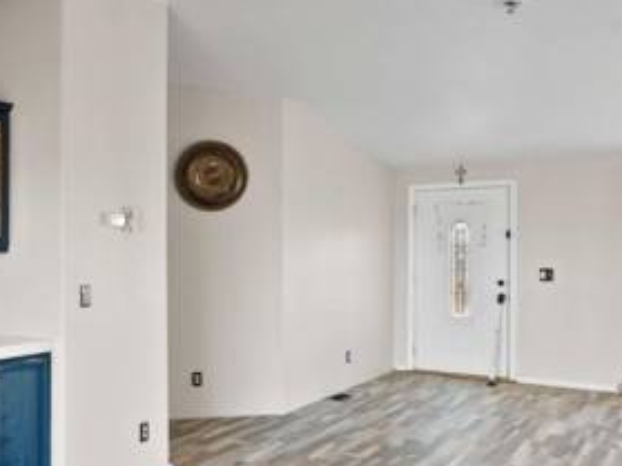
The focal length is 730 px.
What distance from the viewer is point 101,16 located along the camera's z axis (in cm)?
357

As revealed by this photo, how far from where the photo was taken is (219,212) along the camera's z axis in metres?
5.66

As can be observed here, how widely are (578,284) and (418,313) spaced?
1507 mm

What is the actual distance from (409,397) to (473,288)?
1627 millimetres

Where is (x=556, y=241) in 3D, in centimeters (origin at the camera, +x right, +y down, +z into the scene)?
(223, 8, 759)

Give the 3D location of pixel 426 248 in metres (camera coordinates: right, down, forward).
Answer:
(1.11, 0.16, 8.01)

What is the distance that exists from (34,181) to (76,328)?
76cm

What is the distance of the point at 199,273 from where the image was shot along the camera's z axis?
5565 mm

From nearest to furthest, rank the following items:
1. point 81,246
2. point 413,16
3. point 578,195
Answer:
point 81,246 < point 413,16 < point 578,195

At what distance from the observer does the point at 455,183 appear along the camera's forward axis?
7889mm

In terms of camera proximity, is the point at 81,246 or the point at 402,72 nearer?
the point at 81,246

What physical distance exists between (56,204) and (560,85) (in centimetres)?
372

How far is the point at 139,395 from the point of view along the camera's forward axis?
12.5 ft

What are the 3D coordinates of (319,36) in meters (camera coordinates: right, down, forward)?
(0.01, -1.25, 4.71)

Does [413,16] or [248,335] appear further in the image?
[248,335]

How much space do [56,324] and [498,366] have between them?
536cm

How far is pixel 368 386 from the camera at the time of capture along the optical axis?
7.12 m

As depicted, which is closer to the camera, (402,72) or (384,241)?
(402,72)

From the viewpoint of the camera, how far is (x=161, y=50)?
3971mm

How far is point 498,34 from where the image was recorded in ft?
15.2

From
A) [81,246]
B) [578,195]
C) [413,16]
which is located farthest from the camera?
[578,195]

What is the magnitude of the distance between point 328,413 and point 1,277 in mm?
3195

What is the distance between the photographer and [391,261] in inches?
317
